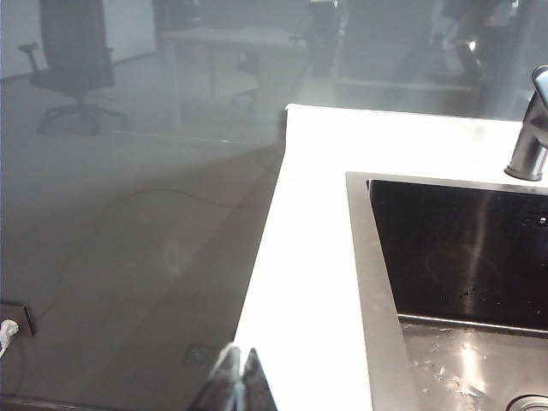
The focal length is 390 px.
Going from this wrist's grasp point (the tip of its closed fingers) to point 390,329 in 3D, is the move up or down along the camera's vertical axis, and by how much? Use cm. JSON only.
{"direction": "down", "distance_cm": 4.0}

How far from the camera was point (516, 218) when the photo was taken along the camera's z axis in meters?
0.480

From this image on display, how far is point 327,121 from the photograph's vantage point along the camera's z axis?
1.937 ft

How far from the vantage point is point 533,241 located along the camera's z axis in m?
0.489

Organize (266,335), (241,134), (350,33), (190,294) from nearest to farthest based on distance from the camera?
(266,335)
(350,33)
(241,134)
(190,294)

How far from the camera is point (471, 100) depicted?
1.880 ft

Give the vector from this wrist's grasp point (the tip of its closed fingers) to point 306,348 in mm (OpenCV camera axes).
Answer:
(25, 47, 138)

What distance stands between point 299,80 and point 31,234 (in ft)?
1.805

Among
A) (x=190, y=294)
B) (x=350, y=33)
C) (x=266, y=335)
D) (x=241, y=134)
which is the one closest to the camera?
(x=266, y=335)

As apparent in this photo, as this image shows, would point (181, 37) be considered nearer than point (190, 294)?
Yes

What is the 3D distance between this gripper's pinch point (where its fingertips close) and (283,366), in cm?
13.6

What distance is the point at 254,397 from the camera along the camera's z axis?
78 millimetres

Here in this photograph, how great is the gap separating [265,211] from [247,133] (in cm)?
13.7

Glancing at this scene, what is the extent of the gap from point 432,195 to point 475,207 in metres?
0.054

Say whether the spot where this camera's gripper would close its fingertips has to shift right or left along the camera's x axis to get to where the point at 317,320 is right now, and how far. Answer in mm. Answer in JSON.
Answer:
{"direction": "right", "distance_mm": 33}

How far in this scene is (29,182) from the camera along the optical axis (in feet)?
2.188

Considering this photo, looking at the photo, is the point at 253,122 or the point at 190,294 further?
the point at 190,294

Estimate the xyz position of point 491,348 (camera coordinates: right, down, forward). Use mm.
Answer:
(277, 186, 514)

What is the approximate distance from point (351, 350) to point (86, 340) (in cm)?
74.8

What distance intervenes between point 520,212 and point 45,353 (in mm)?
918

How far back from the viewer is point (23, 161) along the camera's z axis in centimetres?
65.1

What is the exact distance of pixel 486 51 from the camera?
54.3 centimetres

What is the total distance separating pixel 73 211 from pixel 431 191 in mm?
587

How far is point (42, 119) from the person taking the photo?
619 mm

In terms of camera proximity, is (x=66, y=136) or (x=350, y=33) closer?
(x=350, y=33)

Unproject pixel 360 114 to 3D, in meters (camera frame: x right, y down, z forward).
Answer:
(0.118, -0.138, 0.582)

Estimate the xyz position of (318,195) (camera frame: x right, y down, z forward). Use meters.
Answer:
(0.041, -0.012, 0.437)
